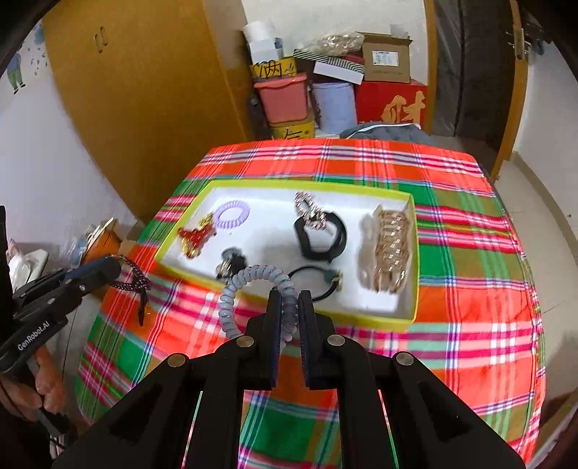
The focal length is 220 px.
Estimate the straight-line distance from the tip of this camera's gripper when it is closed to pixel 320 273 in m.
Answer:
0.096

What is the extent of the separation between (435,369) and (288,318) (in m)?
0.146

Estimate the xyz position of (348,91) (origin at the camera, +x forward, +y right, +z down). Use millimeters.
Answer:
(784, 265, -665)

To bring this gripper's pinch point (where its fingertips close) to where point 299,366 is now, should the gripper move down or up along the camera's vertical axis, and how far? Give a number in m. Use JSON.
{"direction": "down", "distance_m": 0.069}

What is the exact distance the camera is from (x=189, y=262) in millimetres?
258

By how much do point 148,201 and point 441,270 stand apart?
1.213 meters

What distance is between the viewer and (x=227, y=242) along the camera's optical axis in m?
0.269

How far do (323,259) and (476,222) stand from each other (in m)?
0.219

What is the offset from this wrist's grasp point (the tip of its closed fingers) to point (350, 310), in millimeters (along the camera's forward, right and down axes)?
(61, 56, 25)

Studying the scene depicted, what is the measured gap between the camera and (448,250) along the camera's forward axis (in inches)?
8.02

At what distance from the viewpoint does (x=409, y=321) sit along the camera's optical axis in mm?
144

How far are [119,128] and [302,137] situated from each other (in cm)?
81.5

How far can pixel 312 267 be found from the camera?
223mm

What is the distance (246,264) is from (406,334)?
0.567 ft

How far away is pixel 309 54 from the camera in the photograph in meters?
0.683

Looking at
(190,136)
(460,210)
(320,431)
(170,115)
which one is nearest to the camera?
(320,431)

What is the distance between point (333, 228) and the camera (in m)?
0.253

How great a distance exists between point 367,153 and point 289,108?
0.666 metres

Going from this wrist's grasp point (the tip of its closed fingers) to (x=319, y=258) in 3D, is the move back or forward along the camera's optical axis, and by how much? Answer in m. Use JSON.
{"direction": "forward", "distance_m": 0.089}

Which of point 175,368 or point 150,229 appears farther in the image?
point 150,229

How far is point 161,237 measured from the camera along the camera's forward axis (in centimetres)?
30.5

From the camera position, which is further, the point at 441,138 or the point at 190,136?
the point at 441,138

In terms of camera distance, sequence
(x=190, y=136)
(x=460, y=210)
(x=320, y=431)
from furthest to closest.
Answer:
(x=190, y=136) > (x=460, y=210) > (x=320, y=431)

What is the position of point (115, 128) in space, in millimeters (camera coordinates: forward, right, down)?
(632, -722, -478)

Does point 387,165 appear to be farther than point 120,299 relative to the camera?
Yes

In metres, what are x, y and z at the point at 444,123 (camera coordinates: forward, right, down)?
(1.211, 1.210, -0.916)

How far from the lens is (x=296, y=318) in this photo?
0.391 ft
